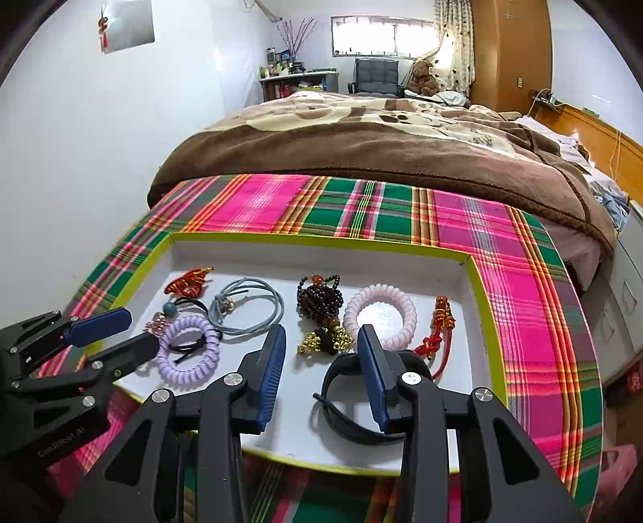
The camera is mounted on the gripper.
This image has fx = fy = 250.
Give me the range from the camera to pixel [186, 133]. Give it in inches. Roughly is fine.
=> 55 in
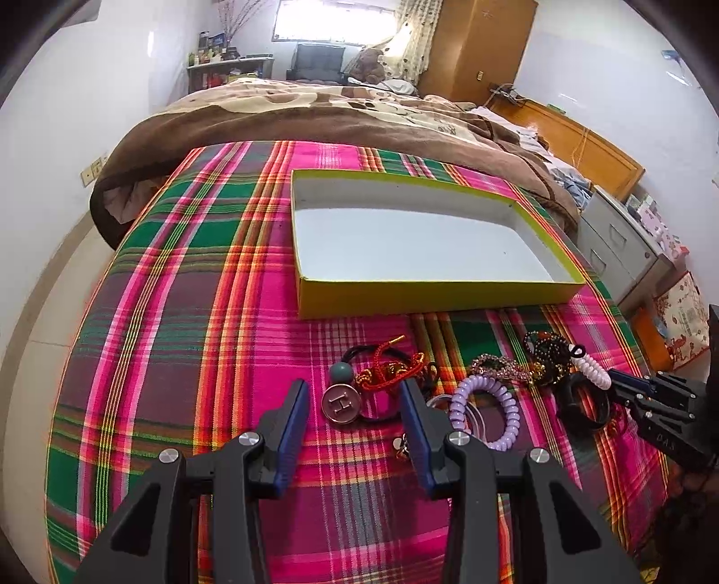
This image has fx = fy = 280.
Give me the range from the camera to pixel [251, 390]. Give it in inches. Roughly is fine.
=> 5 in
